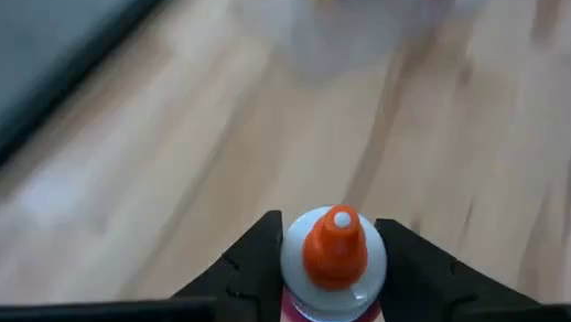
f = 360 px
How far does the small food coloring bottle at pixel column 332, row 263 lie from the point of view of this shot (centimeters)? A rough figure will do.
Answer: 8
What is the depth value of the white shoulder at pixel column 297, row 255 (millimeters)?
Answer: 90
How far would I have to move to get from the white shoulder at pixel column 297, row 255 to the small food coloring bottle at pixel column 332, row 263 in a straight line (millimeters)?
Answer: 12
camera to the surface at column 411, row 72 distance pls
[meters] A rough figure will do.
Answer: 0.28
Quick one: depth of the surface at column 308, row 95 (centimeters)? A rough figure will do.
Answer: 28
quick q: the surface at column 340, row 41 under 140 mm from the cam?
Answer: no
